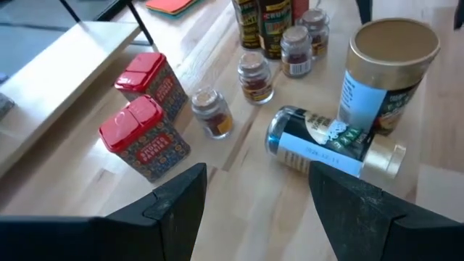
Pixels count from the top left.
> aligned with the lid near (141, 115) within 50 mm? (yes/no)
No.
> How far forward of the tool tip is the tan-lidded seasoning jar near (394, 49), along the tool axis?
88 mm.
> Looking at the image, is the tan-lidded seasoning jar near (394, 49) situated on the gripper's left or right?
Right.
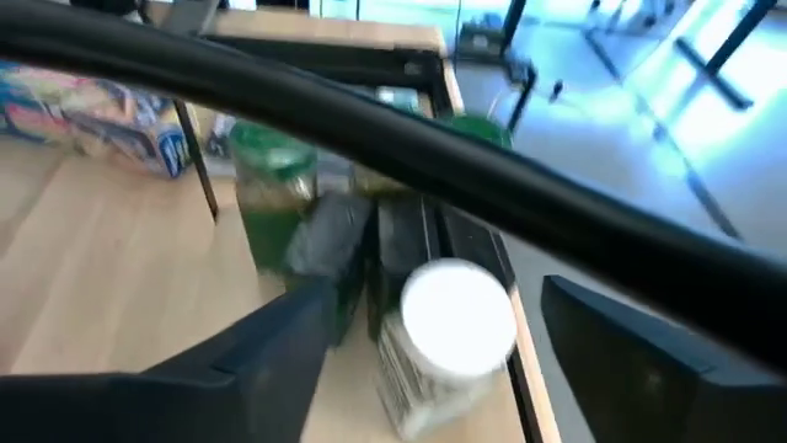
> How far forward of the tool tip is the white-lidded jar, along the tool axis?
31 mm.
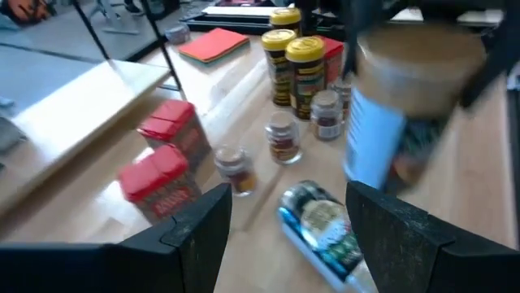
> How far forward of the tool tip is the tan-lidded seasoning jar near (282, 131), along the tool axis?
203 mm.
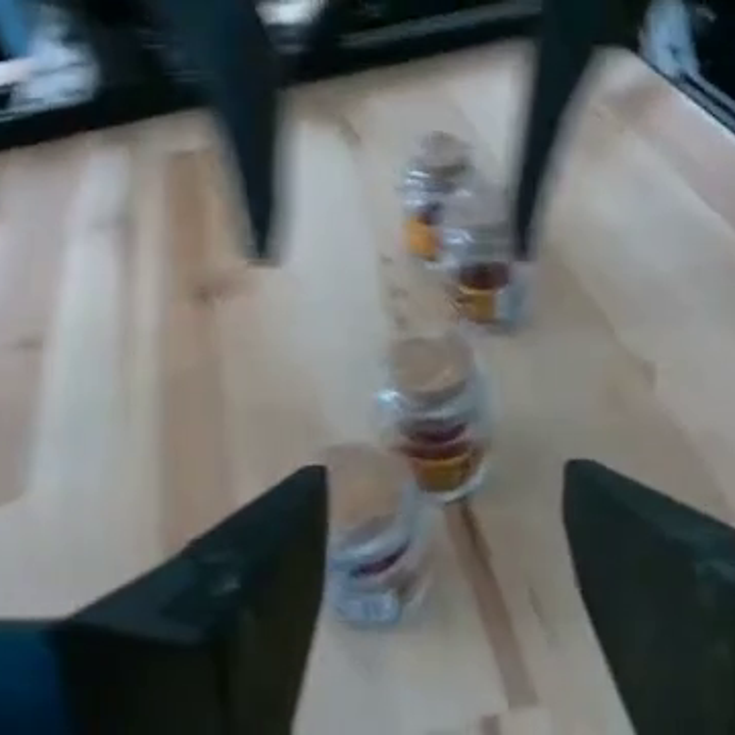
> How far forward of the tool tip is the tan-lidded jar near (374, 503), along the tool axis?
67 mm.
